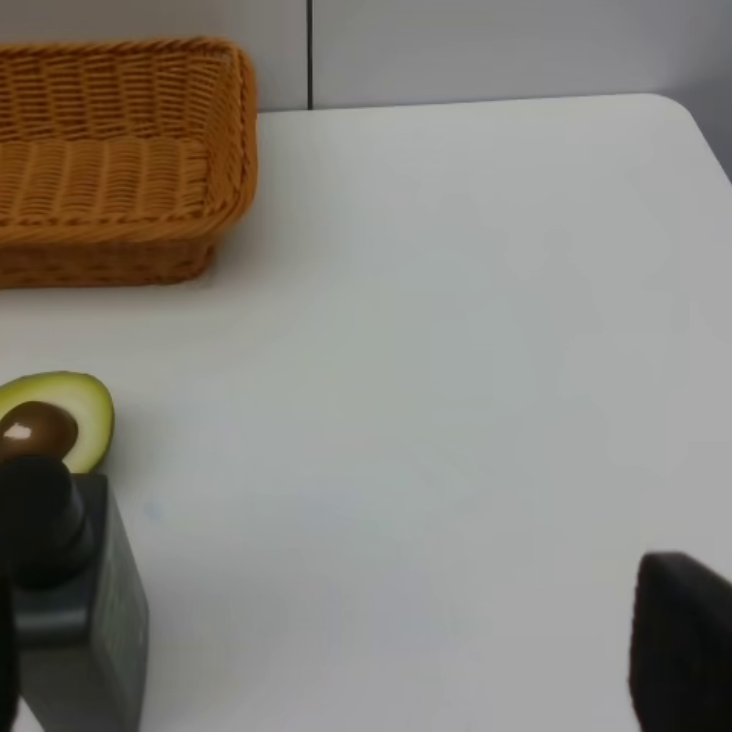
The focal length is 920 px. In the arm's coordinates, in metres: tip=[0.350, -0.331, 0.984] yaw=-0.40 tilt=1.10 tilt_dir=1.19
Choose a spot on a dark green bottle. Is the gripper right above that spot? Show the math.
Dark green bottle: pixel (77, 610)
Going straight down, the gripper lands: below the picture
Error right in the picture ≈ -0.081 m
Error up in the picture ≈ 0.083 m
Picture right, in the arm's axes = (cos(yaw), sin(yaw)) = (cos(-0.40), sin(-0.40)) = (0.921, -0.389)
Picture up, in the arm's axes = (-sin(yaw), cos(yaw)) = (0.389, 0.921)
Move = error right × picture right + error up × picture up = -0.081 × (0.921, -0.389) + 0.083 × (0.389, 0.921) = (-0.042, 0.108) m
New position = tip + move = (0.350, -0.331) + (-0.042, 0.108) = (0.308, -0.223) m
Distance to move = √((-0.042)² + 0.108²) = 0.116 m
Lined up (within 0.02 m)? 0.116 ≥ 0.02, so no
